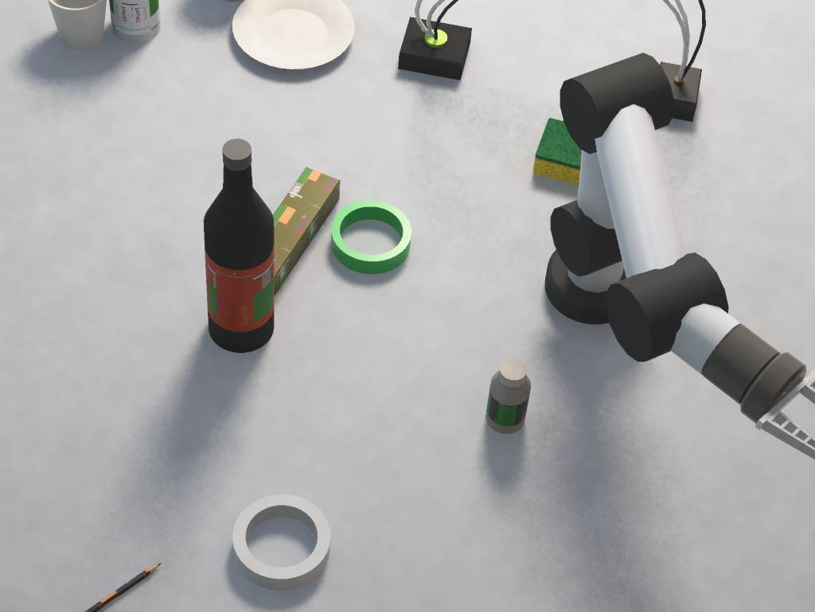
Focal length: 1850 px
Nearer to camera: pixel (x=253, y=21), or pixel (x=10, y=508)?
Pixel (x=10, y=508).
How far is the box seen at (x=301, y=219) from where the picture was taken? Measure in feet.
7.2 ft.
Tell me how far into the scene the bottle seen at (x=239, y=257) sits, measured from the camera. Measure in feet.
6.5 ft.
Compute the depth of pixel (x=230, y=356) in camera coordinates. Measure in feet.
6.9 ft.
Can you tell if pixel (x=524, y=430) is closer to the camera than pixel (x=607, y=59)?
Yes.
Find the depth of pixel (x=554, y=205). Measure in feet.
7.5 ft.
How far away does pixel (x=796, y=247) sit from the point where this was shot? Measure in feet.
7.4 ft.
